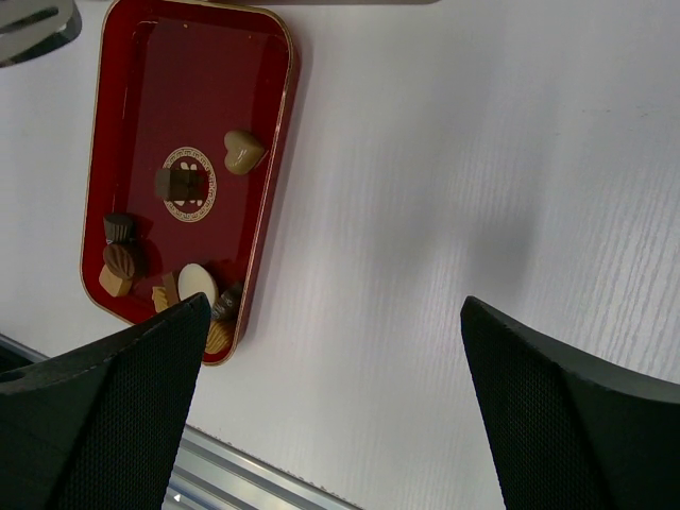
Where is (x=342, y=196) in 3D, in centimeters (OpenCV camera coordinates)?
(0.1, -3.7, 26.0)

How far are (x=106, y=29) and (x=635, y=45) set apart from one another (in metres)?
0.331

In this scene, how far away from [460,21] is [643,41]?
0.085m

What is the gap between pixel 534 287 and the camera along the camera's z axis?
22.1 cm

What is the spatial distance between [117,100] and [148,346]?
0.952 feet

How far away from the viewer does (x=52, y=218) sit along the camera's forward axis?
0.387 meters

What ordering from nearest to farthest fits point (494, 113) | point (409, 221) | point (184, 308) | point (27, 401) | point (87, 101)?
point (27, 401), point (184, 308), point (494, 113), point (409, 221), point (87, 101)

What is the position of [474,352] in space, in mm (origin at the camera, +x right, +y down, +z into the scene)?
(43, 32, 135)

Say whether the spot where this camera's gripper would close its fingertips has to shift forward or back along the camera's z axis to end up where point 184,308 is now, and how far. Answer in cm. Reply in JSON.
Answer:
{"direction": "back", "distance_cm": 2.2}

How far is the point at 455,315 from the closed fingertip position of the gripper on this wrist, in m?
0.115

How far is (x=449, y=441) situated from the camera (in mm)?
252

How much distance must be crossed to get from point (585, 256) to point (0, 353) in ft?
1.831

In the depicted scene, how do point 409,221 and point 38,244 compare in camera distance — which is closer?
point 409,221

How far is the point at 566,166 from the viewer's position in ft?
0.679

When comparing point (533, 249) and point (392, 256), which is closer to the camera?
point (533, 249)

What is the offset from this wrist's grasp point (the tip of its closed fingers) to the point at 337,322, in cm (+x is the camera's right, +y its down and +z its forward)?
(0.0, 2.7, 12.4)

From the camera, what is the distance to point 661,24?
0.185m

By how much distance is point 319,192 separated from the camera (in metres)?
0.267

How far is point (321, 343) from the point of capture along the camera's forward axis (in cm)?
28.1

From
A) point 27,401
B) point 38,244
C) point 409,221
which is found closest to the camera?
point 27,401

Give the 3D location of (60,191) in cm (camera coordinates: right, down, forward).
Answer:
(-25.7, -5.7, 37.6)

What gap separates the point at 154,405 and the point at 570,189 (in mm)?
205

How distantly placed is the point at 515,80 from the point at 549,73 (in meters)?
0.016

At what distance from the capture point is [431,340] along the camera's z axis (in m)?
0.248

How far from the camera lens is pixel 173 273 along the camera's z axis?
0.302 metres

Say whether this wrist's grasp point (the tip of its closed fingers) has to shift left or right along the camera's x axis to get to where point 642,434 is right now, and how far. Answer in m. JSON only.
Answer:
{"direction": "right", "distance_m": 0.047}

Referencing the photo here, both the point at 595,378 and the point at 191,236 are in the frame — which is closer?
the point at 595,378
